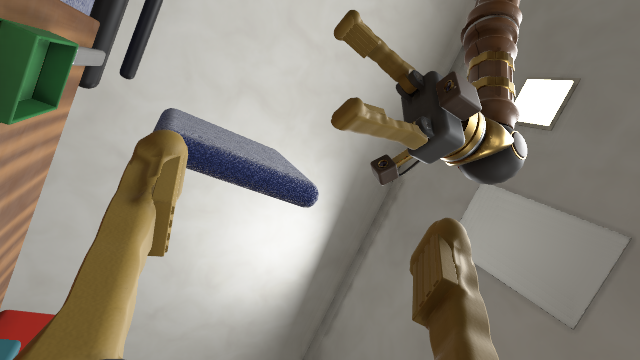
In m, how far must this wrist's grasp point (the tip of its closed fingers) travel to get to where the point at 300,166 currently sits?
2.958

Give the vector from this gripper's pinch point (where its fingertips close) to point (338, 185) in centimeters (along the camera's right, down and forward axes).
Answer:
(19.4, 4.6, 317.2)

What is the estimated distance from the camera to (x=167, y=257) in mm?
2876

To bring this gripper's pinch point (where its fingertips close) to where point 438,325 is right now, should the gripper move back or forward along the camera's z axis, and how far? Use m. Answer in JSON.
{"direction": "back", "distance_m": 0.034}

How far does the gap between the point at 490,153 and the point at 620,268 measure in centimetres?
209.0

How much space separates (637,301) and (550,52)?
1.826 meters

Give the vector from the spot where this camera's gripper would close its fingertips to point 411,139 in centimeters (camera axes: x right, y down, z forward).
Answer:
(8.6, -4.6, 15.4)

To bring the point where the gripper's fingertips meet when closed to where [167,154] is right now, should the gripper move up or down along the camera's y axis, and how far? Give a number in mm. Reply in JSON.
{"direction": "up", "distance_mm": 19}

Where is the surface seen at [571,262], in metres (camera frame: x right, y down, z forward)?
(1.506, 0.494, 1.937)

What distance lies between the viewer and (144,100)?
8.008 feet

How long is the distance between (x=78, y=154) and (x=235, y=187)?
3.862ft

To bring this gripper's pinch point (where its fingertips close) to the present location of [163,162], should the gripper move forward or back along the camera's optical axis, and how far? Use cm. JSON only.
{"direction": "back", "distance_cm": 3.0}

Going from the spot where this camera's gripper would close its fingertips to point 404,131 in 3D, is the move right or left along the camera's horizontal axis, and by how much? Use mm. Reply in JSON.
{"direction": "right", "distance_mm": 77}

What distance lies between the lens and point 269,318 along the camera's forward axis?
11.481 feet

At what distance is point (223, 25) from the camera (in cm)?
248.3

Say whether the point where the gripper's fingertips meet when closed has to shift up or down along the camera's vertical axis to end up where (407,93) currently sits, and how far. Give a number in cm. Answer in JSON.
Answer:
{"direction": "up", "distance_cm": 10.1}

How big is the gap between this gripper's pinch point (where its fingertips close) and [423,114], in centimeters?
22.3

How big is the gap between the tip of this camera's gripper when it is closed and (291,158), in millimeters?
2910

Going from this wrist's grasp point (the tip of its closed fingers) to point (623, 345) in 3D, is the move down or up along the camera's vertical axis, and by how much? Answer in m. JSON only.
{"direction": "down", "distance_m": 0.832}

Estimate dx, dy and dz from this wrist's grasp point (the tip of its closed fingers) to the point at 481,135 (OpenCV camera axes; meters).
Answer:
(0.167, -0.055, 0.190)
